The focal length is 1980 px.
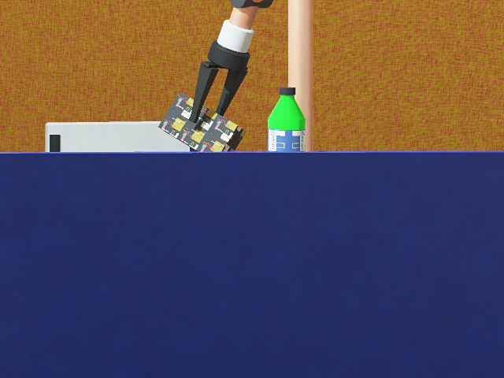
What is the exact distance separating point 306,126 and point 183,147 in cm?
149.3

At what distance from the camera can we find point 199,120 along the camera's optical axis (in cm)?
402.8

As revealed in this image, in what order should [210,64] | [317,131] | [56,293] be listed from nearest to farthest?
[56,293], [210,64], [317,131]

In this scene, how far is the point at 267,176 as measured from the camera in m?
2.82

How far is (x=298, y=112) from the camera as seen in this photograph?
361.9 centimetres

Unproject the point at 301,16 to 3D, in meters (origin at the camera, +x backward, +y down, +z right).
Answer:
(-3.725, -0.325, 0.092)

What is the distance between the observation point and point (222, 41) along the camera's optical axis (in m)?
3.97

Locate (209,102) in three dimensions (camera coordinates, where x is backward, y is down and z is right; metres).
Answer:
(-7.545, -0.328, -0.160)

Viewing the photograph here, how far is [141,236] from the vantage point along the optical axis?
2.79 meters

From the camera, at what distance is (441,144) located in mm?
7181

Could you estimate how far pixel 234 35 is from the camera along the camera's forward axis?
395.5cm

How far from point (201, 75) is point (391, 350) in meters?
1.22

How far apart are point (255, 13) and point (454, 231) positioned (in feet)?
3.91

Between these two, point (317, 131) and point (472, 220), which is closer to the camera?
point (472, 220)

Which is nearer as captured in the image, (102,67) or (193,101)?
(193,101)

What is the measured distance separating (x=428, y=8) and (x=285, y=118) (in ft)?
11.92

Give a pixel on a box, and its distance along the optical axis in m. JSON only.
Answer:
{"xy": [202, 131], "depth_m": 4.016}

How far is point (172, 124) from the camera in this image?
4056mm
